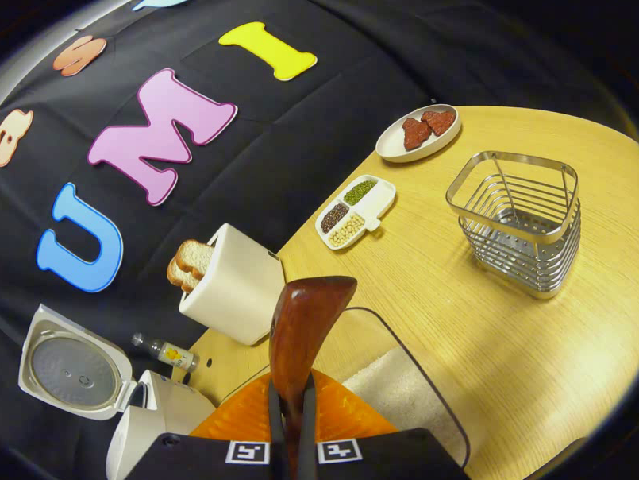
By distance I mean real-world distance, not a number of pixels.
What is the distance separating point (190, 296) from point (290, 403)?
1.086ft

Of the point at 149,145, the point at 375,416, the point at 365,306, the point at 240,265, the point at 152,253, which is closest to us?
the point at 375,416

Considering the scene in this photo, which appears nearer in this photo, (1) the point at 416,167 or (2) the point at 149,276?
(1) the point at 416,167

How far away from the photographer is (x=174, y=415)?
192 millimetres

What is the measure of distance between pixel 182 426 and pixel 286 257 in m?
0.448

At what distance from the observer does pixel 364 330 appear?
284 mm

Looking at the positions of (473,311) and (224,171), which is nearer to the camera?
(473,311)

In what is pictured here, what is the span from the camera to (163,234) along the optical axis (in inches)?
23.52

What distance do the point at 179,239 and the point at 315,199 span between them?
398 mm

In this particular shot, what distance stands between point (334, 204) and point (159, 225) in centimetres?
46.0

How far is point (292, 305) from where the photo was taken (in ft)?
0.299

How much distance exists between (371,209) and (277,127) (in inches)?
15.46

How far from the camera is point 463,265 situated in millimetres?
242

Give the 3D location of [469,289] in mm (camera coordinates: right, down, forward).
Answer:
(152, 52, 220)

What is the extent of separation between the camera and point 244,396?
0.095 m

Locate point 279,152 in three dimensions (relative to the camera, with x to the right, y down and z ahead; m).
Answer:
(-0.100, -0.265, 0.640)

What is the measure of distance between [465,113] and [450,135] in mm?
119

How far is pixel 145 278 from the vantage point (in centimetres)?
60.7

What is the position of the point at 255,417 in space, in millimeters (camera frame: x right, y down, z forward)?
(-24, 82, 78)

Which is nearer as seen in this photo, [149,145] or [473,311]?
[473,311]

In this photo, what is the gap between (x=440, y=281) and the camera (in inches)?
9.97

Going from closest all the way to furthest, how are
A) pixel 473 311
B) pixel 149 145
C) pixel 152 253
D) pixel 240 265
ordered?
pixel 473 311, pixel 240 265, pixel 149 145, pixel 152 253

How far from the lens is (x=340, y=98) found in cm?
64.2
